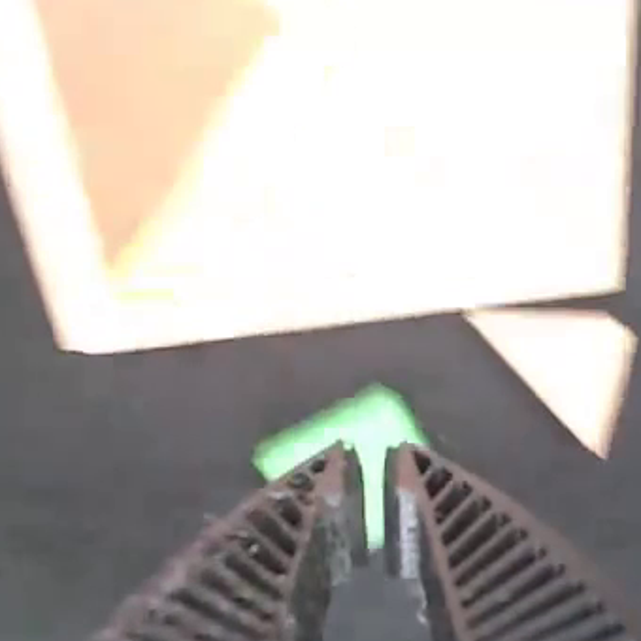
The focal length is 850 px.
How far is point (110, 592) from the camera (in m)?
0.233
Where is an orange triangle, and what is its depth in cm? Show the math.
Position in the image: (125, 66)
Edge pixels: (59, 89), (274, 31)
Apparent size = √((274 − 59)² + (89 − 31)²) = 223 px
Actual size ≈ 4.4 cm
Distance from the camera = focal length × actual size ÷ apparent size = 850 × 4.4 ÷ 223 = 16.8 cm
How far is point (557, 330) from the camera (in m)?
0.213
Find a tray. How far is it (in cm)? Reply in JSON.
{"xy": [351, 308], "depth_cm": 20.2}
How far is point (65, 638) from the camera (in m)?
0.239
